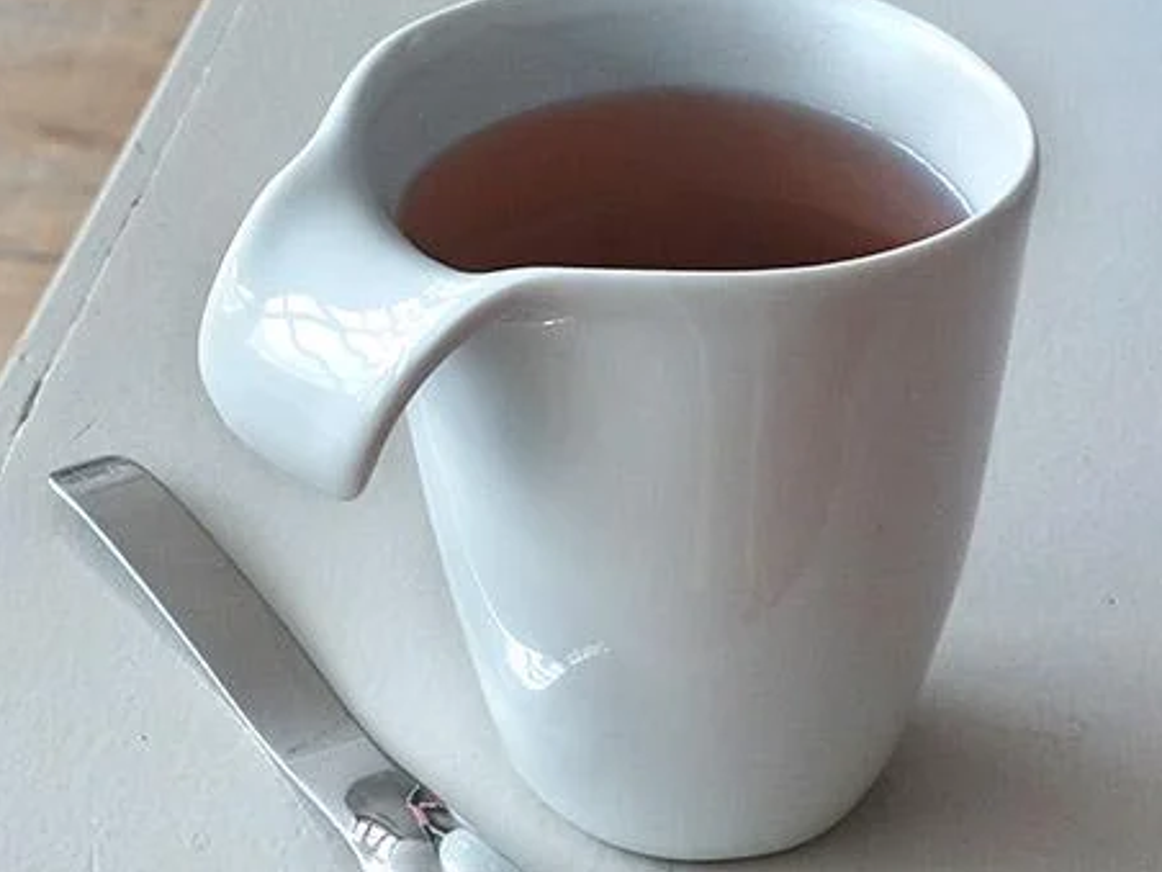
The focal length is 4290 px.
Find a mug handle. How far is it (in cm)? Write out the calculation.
Location: (330, 322)
Edge pixels: (302, 479), (343, 142)
Size in pixels = √((343 − 302)² + (479 − 142)²) = 339 px
Physical size ≈ 4.0 cm
Distance = focal length × physical size ÷ size in pixels = 4290 × 4.0 ÷ 339 = 50.6 cm
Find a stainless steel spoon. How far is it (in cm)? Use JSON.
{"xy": [312, 726], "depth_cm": 58.2}
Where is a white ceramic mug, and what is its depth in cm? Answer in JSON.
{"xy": [656, 405], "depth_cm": 50.6}
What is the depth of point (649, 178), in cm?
55.6
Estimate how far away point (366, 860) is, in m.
0.556
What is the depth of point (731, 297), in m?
0.496
